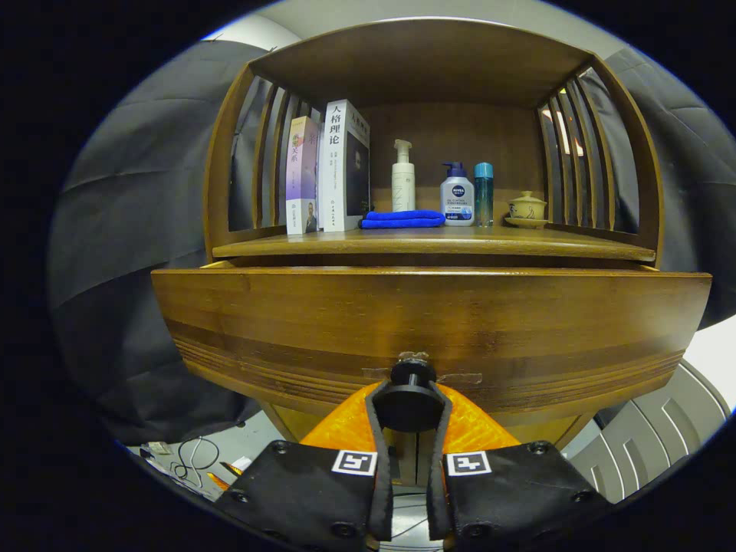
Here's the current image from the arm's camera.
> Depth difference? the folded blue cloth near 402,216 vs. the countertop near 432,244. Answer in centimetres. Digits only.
18
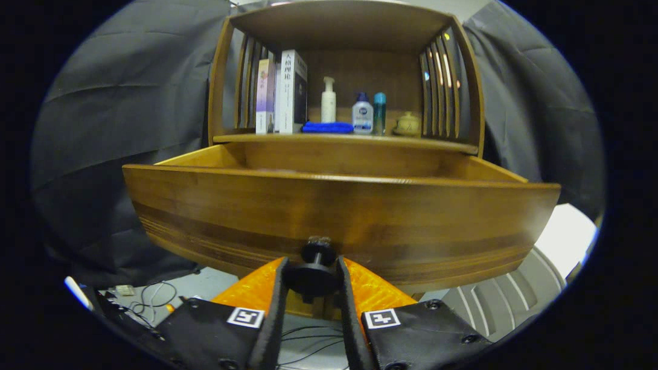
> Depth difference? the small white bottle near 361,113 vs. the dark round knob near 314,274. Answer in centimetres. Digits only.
41
